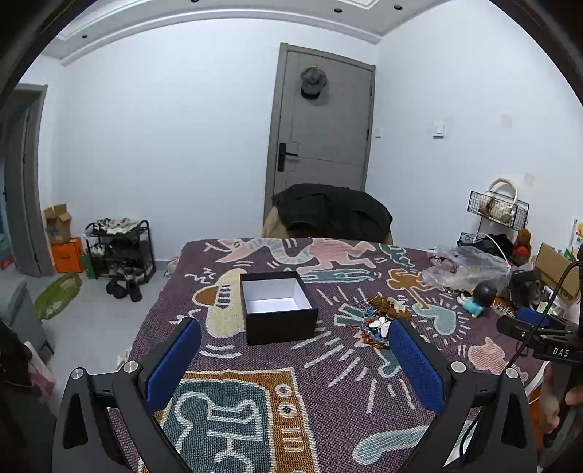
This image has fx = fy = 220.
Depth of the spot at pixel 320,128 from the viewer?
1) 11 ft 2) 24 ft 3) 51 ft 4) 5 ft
4) 5 ft
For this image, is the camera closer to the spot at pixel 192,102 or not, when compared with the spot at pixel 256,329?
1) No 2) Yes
1) No
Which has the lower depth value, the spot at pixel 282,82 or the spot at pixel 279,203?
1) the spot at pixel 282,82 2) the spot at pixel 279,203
2) the spot at pixel 279,203
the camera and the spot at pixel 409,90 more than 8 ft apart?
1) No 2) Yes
1) No
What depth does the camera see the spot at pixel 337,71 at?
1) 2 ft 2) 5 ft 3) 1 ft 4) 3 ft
2) 5 ft
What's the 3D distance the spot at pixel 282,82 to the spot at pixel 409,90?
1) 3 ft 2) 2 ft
1) 3 ft
